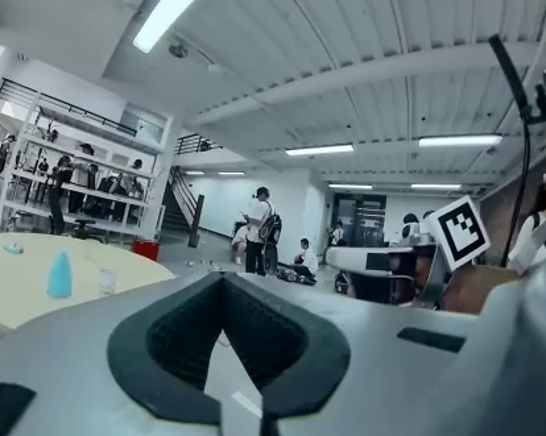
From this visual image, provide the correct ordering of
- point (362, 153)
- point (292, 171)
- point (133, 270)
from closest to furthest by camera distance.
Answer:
point (133, 270)
point (362, 153)
point (292, 171)

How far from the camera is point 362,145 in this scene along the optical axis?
365.9 centimetres

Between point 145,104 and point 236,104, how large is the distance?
153.5 cm

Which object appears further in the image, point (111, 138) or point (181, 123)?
point (181, 123)

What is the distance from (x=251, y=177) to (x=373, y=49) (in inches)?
181.14

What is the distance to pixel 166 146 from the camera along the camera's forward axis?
2.832m

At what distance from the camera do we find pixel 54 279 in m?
0.380

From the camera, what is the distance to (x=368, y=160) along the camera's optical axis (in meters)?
4.458

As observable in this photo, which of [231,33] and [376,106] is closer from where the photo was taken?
[231,33]

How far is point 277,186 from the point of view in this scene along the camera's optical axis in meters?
5.566

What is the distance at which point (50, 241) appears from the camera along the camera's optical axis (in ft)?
2.221

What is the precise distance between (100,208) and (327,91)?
378.9cm

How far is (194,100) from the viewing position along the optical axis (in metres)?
2.729

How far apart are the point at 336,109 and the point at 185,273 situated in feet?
11.547

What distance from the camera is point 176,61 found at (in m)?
1.780

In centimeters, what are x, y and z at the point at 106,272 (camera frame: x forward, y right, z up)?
(55.2, -57.0, -22.5)

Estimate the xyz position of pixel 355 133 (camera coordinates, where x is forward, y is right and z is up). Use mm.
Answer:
(3278, 1488, 1392)

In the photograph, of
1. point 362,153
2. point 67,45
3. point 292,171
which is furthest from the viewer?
point 292,171

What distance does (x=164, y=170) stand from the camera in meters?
2.679

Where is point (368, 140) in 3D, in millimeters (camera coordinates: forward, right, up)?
(3443, 1798, 1330)

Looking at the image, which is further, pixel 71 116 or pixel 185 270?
pixel 185 270

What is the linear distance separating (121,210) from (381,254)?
435.6cm

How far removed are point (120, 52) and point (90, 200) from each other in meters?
2.315
